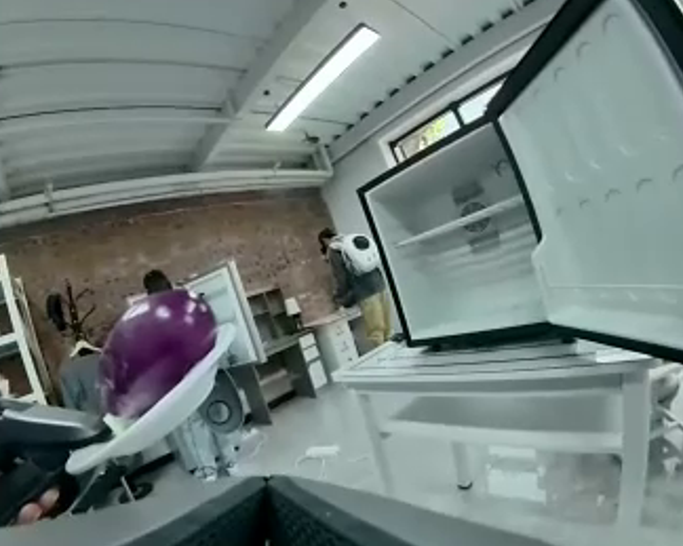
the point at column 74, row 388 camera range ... 5 feet
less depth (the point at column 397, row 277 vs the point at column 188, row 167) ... the point at column 397, row 277
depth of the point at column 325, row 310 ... 13 feet
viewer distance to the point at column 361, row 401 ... 3 feet
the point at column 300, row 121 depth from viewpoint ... 11 feet
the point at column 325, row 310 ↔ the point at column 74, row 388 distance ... 10 feet
